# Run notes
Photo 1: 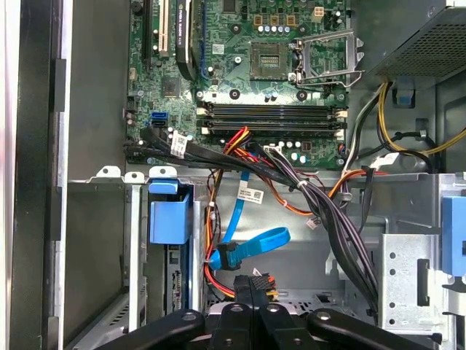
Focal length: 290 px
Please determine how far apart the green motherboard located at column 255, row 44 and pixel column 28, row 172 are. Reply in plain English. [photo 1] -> The distance separating the green motherboard located at column 255, row 44 and pixel column 28, row 172 is roughly 258 millimetres.
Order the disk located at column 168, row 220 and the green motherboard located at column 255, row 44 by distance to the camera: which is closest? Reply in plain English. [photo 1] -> Weighing the disk located at column 168, row 220 against the green motherboard located at column 255, row 44 for camera distance, the nearer is the disk.
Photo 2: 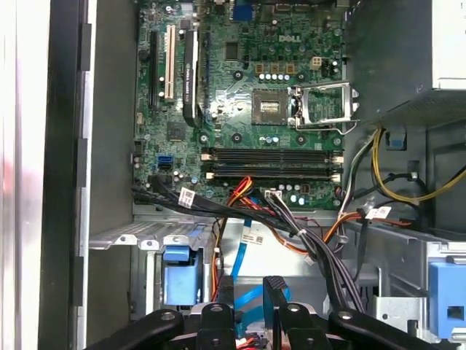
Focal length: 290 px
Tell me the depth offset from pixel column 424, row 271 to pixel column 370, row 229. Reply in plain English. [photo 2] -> From the camera, pixel column 370, row 229 is more distant than pixel column 424, row 271 by 64 millimetres.
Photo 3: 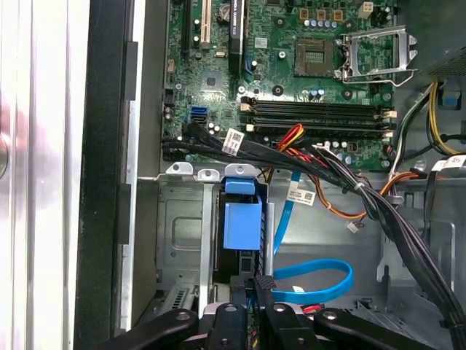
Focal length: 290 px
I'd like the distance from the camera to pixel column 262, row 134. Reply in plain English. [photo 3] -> Pixel column 262, row 134 sits 299 millimetres from the camera.
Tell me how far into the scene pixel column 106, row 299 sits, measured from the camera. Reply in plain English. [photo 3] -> The estimated depth of pixel column 106, row 299 from the camera is 144 millimetres.
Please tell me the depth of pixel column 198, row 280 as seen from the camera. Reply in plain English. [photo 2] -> Pixel column 198, row 280 has a depth from the camera of 200 millimetres.
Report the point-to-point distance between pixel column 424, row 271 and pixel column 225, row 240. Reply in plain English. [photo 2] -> Measured point to point, pixel column 424, row 271 and pixel column 225, row 240 are 207 millimetres apart.
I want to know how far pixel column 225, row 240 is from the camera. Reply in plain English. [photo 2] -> Pixel column 225, row 240 has a depth from the camera of 349 millimetres.
